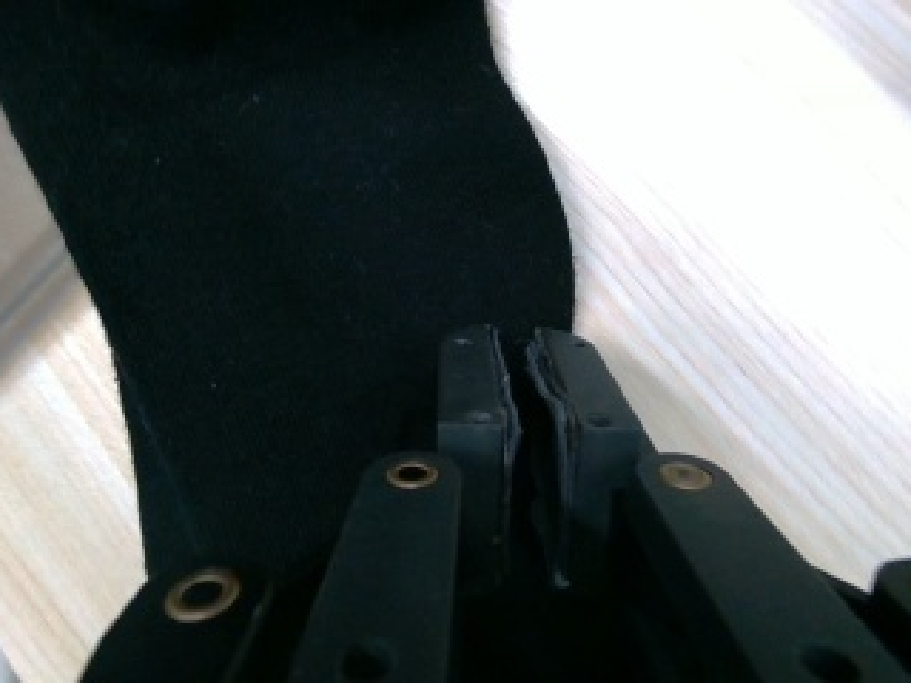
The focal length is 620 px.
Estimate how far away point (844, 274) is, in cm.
10.9
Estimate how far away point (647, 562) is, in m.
0.057
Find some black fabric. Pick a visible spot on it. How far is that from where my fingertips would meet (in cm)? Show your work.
Where the fingertips would meet: pixel (506, 376), depth ≈ 11.2 cm
Black fabric: pixel (280, 149), depth ≈ 10.7 cm
Forward = object depth - fingertip depth = 10.7 - 11.2 = -0.5 cm
Right of the fingertips ≈ -3.9 cm
Down from the fingertips ≈ -4.0 cm
Straight-line distance = √(forward² + right² + down²) = √((-0.5)² + (-3.9)² + (-4.0)²) = 5.6 cm
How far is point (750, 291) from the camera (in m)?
0.110
